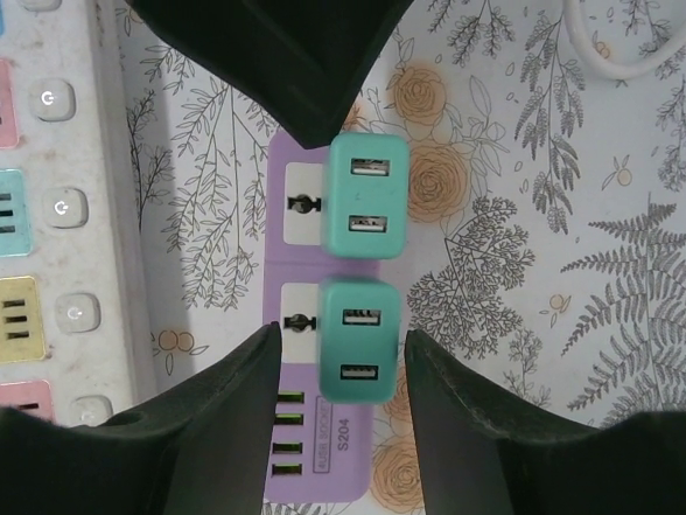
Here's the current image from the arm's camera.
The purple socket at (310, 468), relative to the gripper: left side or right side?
Left.
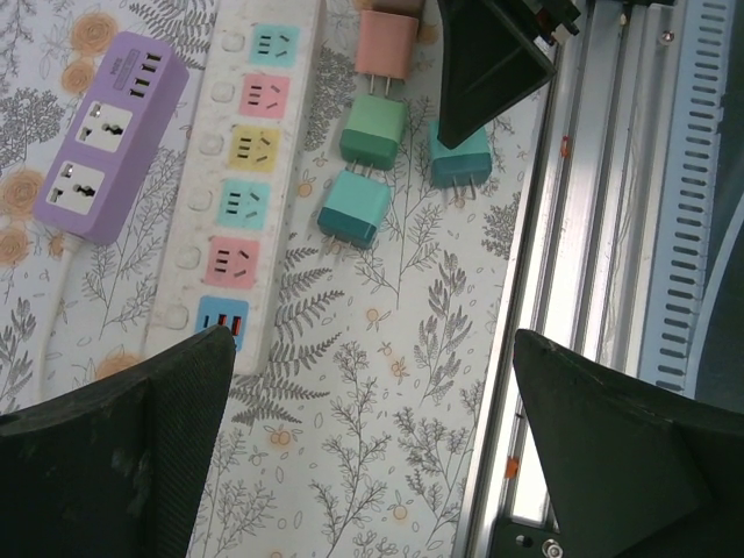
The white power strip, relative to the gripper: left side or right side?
Left.
